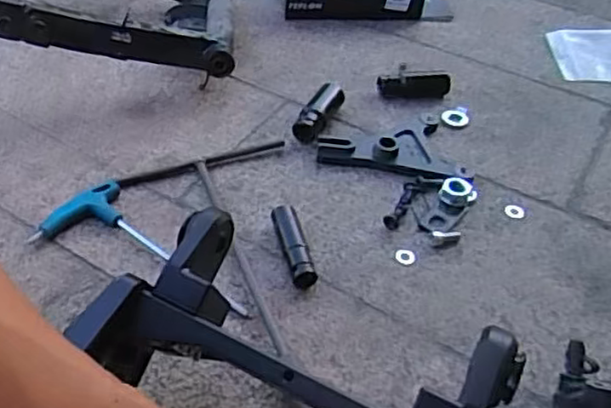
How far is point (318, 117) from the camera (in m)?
0.697
